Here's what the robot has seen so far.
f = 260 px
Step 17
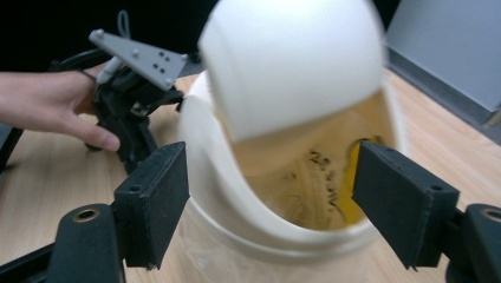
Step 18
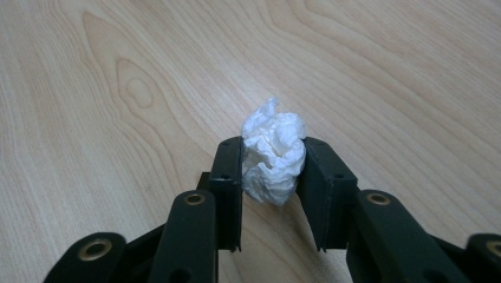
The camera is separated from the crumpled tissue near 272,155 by 93 millimetres.
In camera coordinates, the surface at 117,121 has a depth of 149 millimetres.
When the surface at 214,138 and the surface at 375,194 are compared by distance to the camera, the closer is the surface at 375,194.
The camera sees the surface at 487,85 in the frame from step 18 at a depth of 136 millimetres.
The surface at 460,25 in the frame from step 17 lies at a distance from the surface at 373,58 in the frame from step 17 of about 1570 millimetres.
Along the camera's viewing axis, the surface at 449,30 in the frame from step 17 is 1284 millimetres out.
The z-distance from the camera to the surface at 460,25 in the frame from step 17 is 1236 millimetres.
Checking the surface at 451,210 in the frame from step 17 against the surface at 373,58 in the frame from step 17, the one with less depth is the surface at 451,210 in the frame from step 17.
